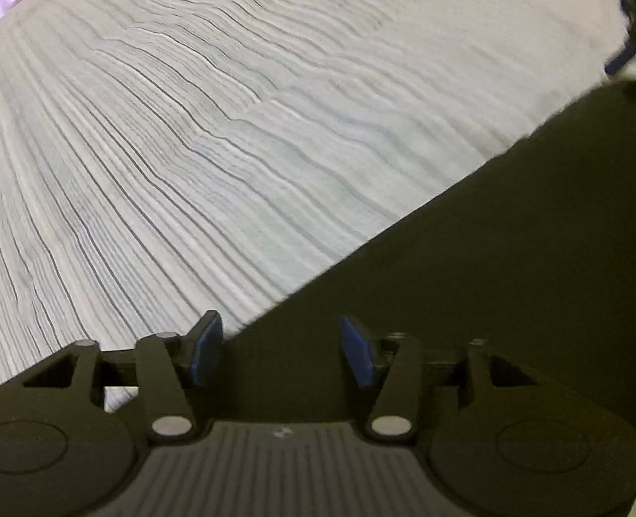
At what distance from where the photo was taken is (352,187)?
0.695 ft

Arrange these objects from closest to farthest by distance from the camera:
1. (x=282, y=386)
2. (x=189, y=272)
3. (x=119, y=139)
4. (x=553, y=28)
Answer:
(x=282, y=386), (x=189, y=272), (x=119, y=139), (x=553, y=28)

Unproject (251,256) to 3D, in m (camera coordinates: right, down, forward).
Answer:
(-0.035, -0.001, 0.196)

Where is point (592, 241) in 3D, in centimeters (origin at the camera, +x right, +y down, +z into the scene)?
(17.5, -0.6, 19.1)

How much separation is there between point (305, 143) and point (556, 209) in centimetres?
16.8

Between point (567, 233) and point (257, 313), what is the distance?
0.189m

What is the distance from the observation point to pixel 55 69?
29.6 cm

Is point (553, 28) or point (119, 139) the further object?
point (553, 28)

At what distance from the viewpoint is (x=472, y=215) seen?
0.666 feet

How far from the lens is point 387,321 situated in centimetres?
18.0

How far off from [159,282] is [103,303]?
37mm

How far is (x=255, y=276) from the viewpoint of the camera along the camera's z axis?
0.191 metres

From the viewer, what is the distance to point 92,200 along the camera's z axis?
0.217 metres

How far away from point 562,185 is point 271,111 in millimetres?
205

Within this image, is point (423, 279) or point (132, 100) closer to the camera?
point (423, 279)

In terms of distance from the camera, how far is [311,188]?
0.697 ft

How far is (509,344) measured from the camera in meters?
0.165

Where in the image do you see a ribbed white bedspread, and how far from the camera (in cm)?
(199,118), 24.2 cm
